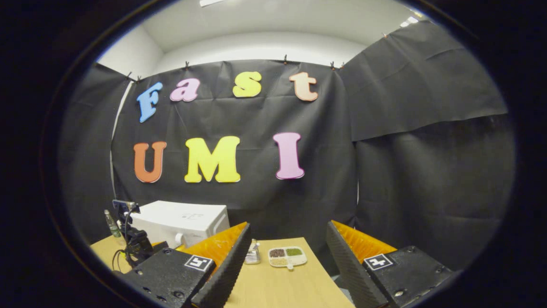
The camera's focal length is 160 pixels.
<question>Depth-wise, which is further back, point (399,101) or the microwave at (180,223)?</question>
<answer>Point (399,101), I'd say.</answer>
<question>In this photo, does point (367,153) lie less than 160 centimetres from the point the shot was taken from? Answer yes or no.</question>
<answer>Yes</answer>
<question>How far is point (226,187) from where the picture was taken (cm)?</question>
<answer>Roughly 85.3 centimetres from the viewpoint.</answer>
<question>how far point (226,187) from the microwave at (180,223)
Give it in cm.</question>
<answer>I'd say 45.5 centimetres.</answer>
